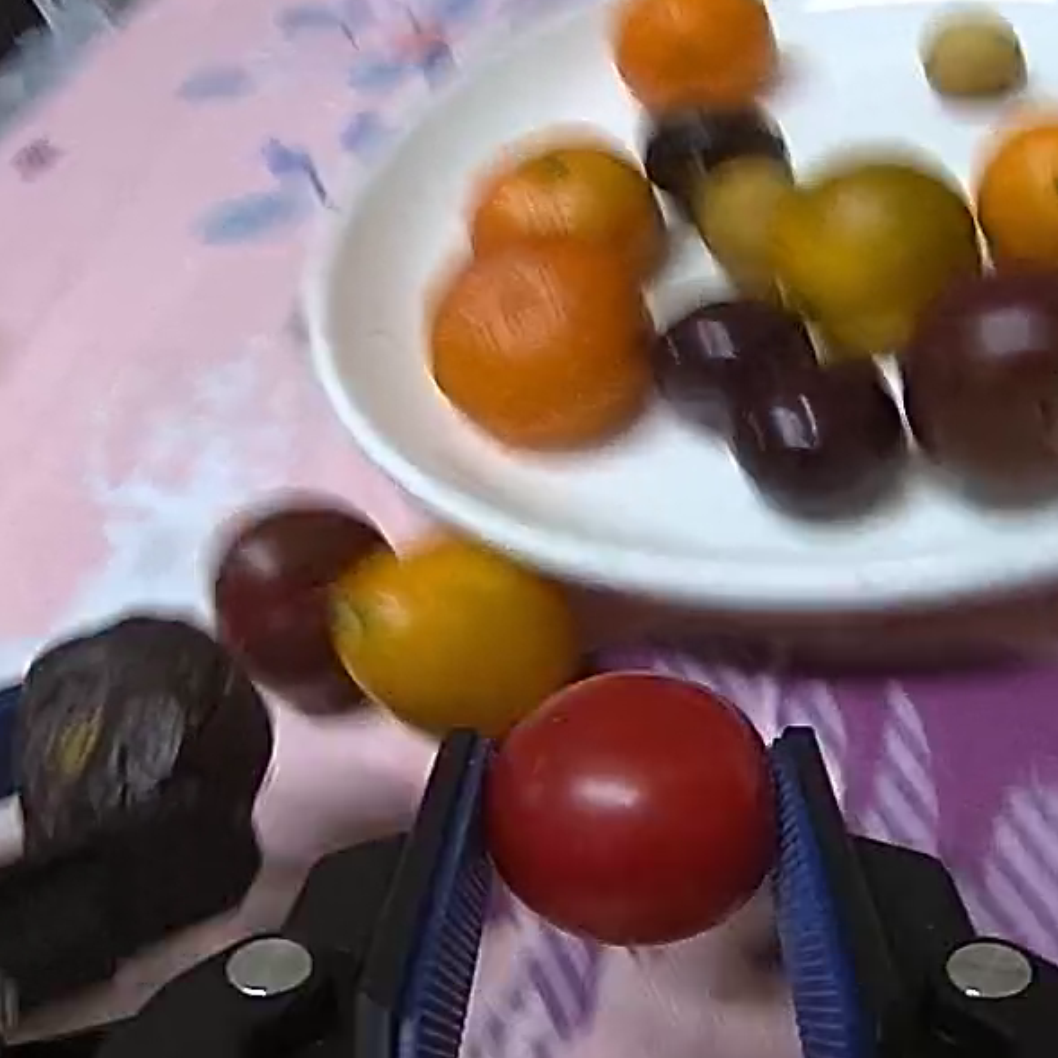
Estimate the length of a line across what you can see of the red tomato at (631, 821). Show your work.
Actual size ~ 3.0 cm
Edge pixels: (631, 672), (631, 947)
Size in pixels = 947 - 672 = 275 px
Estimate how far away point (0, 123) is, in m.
1.119
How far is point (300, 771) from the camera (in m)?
0.202
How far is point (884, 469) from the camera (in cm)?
18.4
